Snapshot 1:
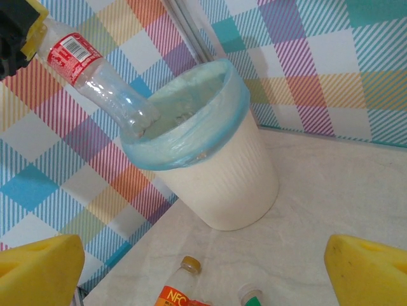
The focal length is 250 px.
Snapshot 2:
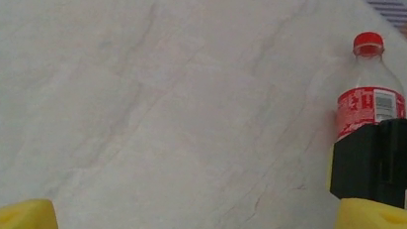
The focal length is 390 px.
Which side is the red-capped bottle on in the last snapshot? right
